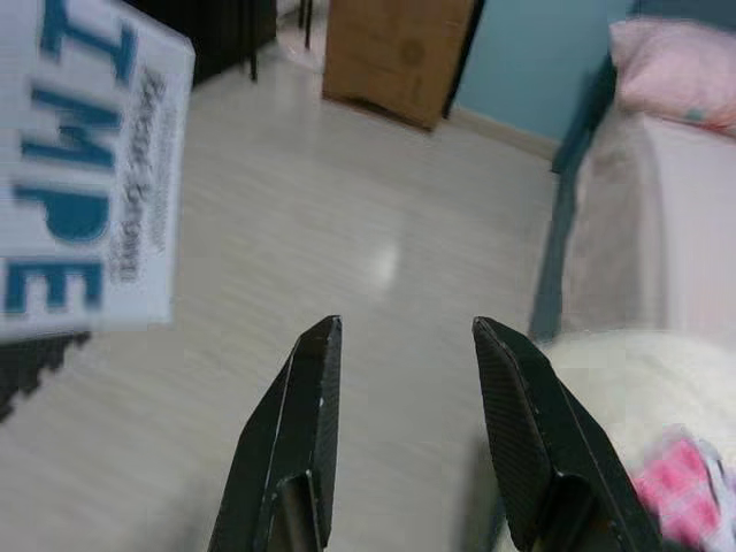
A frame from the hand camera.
**Question:** Tell me how far into the scene pixel column 536, row 406 sits, measured from the camera.
**Answer:** 7.7 cm

**Question:** which one is more distant pixel column 631, row 503 or pixel column 659, row 257
**Answer:** pixel column 659, row 257

**Question:** Work out how far pixel column 536, row 406 is from pixel column 531, row 451.
**Answer:** 0.7 cm

**Question:** Which of these two is further from the camera: pixel column 531, row 451, pixel column 377, row 447?
**Answer:** pixel column 377, row 447

**Question:** So how far away from us is pixel column 657, row 53 in this picture?
**Answer:** 100.0 cm

**Question:** What's the depth of pixel column 515, row 533 in this frame?
**Answer:** 8.0 cm

**Question:** Pixel column 515, row 533 to pixel column 657, row 53, how far?
**Answer:** 120.4 cm

